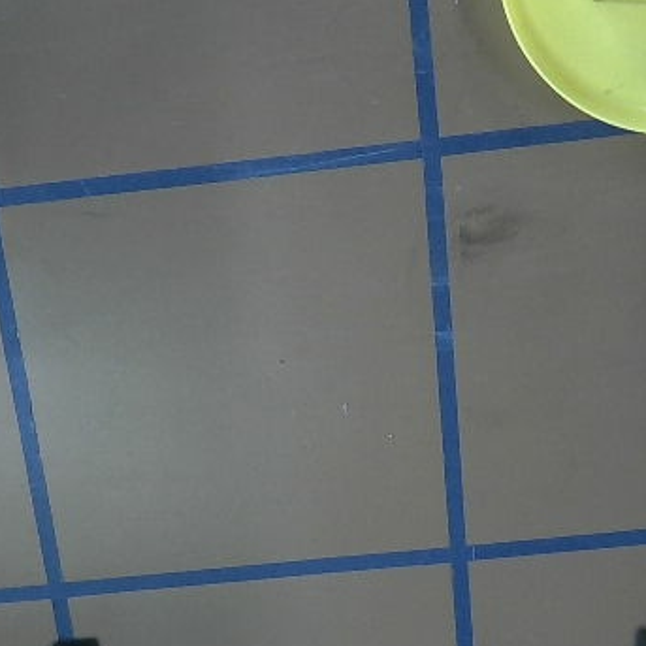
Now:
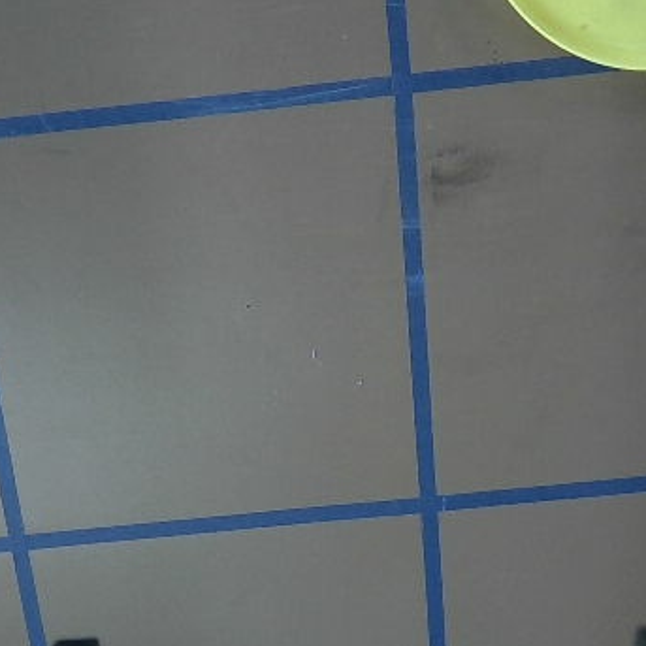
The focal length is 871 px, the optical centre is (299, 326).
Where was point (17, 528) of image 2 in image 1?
[56, 576]
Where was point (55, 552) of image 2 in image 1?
[93, 600]
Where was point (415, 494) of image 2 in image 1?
[445, 543]
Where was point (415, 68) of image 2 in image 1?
[443, 132]
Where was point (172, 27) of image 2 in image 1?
[207, 95]
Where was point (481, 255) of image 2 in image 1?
[509, 311]
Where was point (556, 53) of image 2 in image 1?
[581, 117]
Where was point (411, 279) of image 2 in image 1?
[440, 335]
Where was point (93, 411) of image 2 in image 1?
[130, 463]
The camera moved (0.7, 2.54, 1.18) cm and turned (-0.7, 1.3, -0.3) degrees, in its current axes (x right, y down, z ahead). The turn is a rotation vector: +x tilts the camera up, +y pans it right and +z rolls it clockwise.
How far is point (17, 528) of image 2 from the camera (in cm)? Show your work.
In image 1: (56, 576)
Lens distortion: small
Without the rotation = (56, 576) rotated by (0.7, -1.3, 0.3) degrees = (34, 565)
Shift in y = 565 - 528 = 37 px
Pixels from centre = 565 - 326 = 239 px
Depth = (focal length × move down - pixels from centre × move ahead) / shift = (871 × 2.54 - 239 × 1.18) / 37 = (2212.34 - 282.02) / 37 = 1930.32 / 37 = 52.2 cm
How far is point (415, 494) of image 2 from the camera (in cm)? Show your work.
In image 1: (445, 543)
Lens distortion: small
Without the rotation = (445, 543) rotated by (0.7, -1.3, 0.3) degrees = (423, 532)
Shift in y = 532 - 494 = 38 px
Pixels from centre = 532 - 326 = 206 px
Depth = (focal length × move down - pixels from centre × move ahead) / shift = (871 × 2.54 - 206 × 1.18) / 38 = (2212.34 - 243.08) / 38 = 1969.26 / 38 = 51.8 cm
